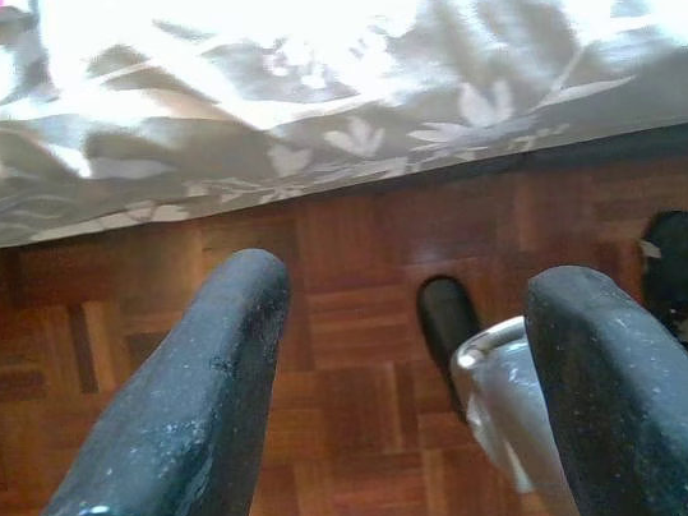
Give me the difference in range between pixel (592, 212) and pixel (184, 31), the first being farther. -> around 0.411 m
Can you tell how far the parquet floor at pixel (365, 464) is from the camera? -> around 0.719 m
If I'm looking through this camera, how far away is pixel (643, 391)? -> around 0.061 m
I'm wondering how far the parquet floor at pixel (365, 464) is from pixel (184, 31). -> around 0.633 m
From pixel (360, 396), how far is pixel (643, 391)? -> around 0.671 m
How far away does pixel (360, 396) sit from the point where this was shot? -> around 0.709 m
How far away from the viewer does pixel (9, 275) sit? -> around 0.740 m
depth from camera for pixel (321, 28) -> around 0.236 m
